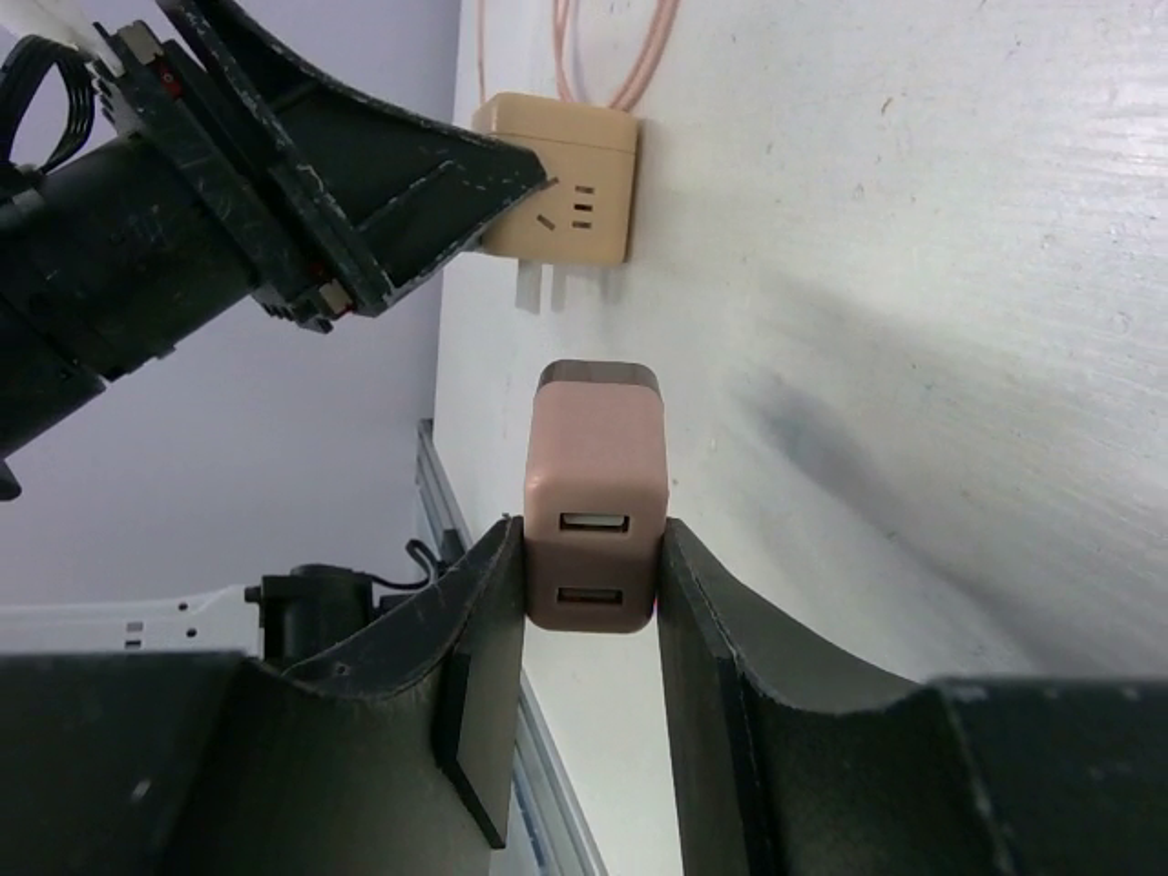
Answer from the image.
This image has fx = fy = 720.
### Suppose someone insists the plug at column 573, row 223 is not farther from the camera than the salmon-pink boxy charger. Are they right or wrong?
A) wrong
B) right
A

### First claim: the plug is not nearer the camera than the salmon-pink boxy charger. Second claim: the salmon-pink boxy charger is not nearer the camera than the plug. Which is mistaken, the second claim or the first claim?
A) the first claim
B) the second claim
B

